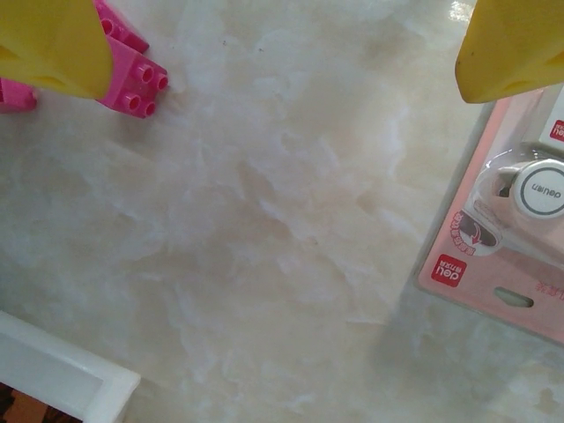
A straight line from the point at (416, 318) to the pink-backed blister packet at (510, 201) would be 8 centimetres long.
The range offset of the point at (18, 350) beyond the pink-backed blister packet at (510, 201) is 3 centimetres.
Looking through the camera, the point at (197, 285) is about 21 centimetres away.
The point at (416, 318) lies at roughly 19 centimetres from the camera.
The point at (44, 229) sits 22 centimetres from the camera.
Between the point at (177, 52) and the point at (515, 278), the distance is 22 centimetres.
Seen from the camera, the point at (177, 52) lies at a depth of 20 centimetres.
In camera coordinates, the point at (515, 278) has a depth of 18 centimetres.
